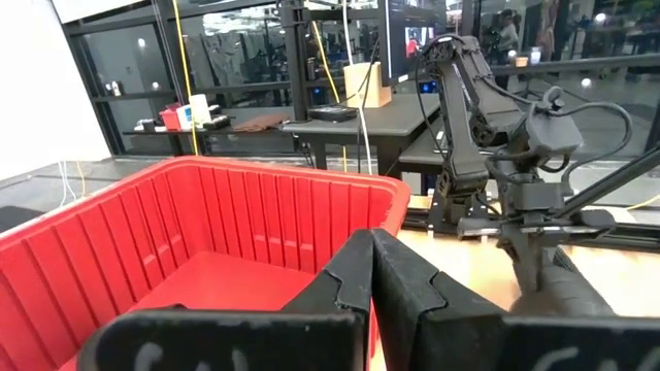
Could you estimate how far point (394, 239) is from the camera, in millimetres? 94
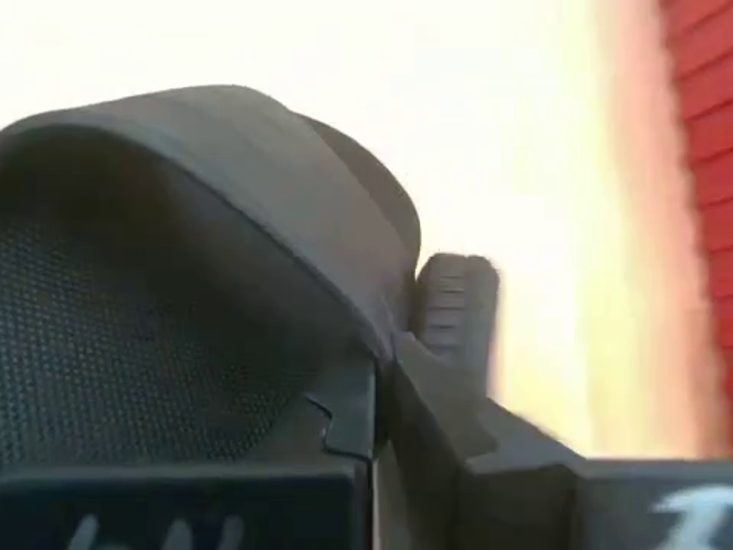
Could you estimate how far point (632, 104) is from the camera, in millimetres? 345
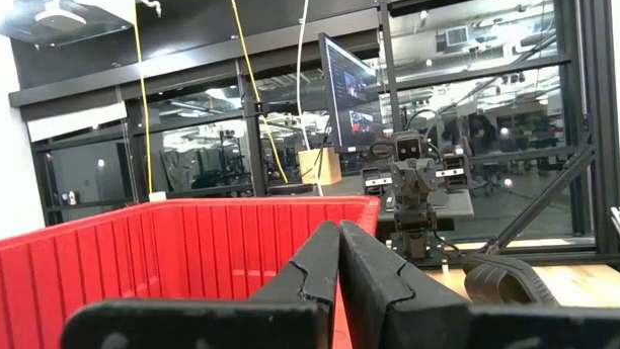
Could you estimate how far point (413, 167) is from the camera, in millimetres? 588
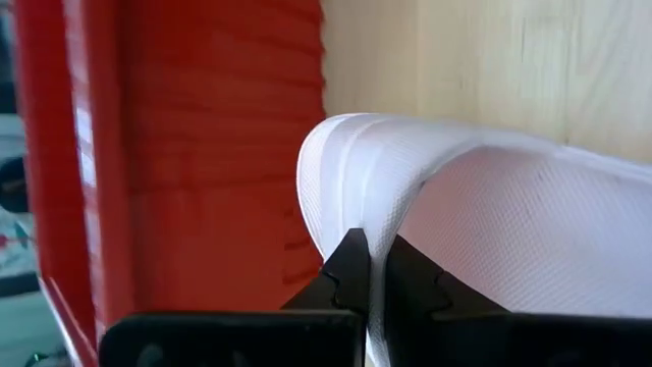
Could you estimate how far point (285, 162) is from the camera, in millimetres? 304
